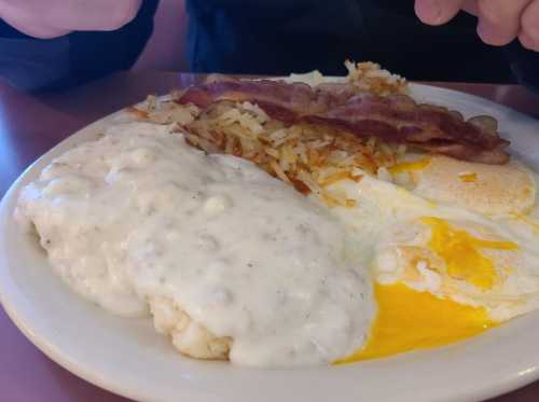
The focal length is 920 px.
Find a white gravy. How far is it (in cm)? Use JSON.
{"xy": [201, 246], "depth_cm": 39.0}
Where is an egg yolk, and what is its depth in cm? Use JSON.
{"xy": [417, 322], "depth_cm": 38.1}
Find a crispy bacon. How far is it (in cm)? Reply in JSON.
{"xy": [361, 114], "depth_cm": 48.1}
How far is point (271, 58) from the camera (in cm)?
64.5
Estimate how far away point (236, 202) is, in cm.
41.5
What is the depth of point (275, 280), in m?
0.38
